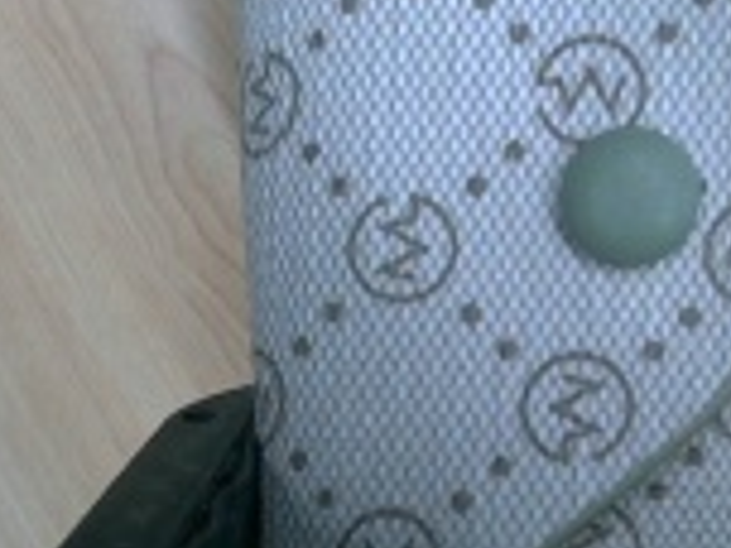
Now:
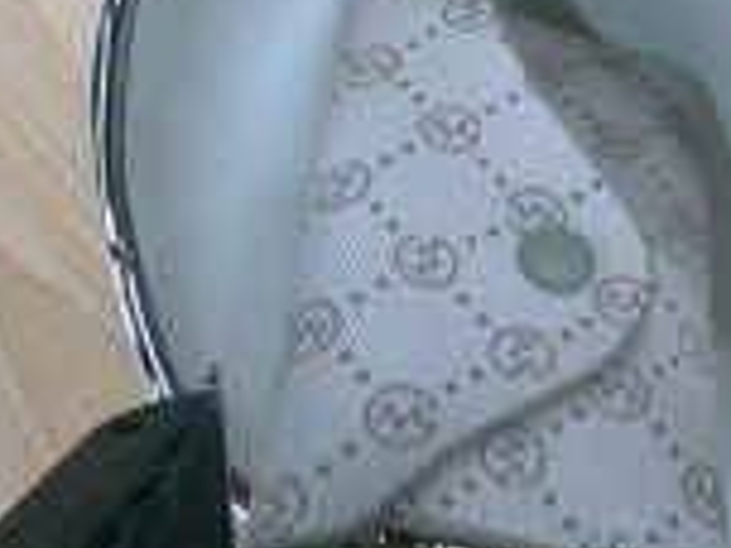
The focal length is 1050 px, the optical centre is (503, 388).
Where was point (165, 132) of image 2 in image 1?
out of view
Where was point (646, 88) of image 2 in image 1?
out of view
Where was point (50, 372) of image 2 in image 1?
out of view
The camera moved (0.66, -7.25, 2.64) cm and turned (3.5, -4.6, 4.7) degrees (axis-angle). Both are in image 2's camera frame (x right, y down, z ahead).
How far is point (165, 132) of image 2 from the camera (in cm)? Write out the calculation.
Same point in image 1: out of view, so can't triangulate
Depth by eye ≈ 14.4 cm
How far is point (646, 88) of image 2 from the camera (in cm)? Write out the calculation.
Same point in image 1: out of view, so can't triangulate
Depth by eye ≈ 17.9 cm
